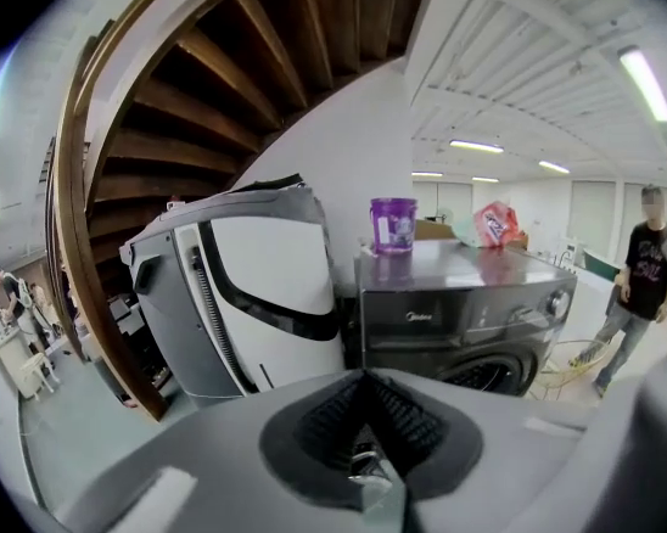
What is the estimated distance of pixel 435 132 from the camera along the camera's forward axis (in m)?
2.79

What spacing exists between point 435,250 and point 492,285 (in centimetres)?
32.8

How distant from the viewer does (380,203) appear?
570mm

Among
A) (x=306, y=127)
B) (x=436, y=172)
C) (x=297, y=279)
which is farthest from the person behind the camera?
(x=436, y=172)

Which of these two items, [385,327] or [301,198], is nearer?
[385,327]

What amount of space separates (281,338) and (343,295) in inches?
57.98

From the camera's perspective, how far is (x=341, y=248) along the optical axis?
69.91 inches

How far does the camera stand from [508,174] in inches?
160.91

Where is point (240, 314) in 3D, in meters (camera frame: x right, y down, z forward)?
(-0.251, 0.125, 0.462)

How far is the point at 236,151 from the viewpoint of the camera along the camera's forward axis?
4.441 ft

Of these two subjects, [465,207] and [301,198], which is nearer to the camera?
[301,198]

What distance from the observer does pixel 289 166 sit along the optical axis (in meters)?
1.53

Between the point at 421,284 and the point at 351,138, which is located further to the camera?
the point at 351,138

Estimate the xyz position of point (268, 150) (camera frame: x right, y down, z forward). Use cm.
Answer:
(-59.8, -103.5, 148.5)

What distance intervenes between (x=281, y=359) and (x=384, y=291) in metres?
0.40

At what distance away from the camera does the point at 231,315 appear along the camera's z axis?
0.46m

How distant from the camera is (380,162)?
4.881ft

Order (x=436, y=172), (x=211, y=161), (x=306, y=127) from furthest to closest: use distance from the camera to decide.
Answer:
(x=436, y=172)
(x=306, y=127)
(x=211, y=161)

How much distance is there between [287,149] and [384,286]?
1654mm

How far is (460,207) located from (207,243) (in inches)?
288.43

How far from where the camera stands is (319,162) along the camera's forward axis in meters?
1.51

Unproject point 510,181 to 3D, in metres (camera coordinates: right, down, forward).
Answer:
(5.662, -2.956, 4.113)

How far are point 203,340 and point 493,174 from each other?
302.46 inches
